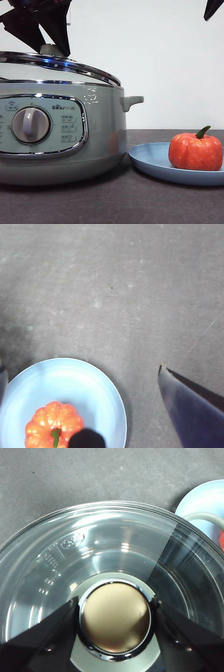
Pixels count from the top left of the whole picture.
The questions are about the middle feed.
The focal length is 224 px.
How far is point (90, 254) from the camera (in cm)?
56.0
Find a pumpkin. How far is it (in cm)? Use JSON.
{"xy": [52, 424], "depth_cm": 28.5}
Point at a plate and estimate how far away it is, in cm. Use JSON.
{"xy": [69, 388], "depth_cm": 36.7}
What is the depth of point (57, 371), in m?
0.38
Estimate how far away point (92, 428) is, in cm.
31.8
